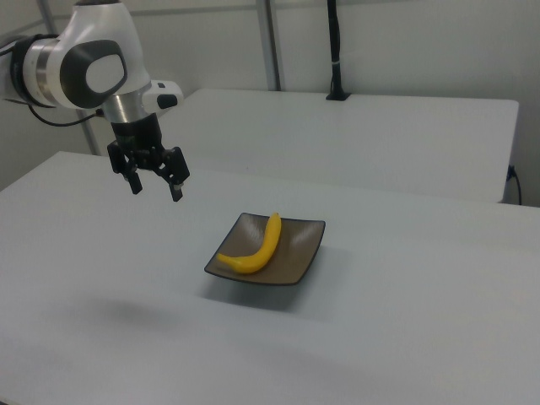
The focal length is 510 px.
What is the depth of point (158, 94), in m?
0.817
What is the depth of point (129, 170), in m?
0.913
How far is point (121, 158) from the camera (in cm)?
93.1
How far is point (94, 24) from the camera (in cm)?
71.7
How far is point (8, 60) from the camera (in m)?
0.716
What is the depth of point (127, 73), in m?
0.776
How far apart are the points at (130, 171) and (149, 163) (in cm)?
6.1
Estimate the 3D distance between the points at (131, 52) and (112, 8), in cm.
6.6
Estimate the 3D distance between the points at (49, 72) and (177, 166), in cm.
25.7
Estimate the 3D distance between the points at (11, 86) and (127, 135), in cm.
18.2
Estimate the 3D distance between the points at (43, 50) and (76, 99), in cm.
7.9
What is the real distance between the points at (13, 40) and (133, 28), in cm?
17.2
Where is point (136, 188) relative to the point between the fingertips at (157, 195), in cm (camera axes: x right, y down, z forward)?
-4.2, -1.3, 1.0
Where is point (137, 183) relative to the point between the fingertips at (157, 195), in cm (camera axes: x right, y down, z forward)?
-3.9, -2.2, 1.2
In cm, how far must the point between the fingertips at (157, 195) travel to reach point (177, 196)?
5.5
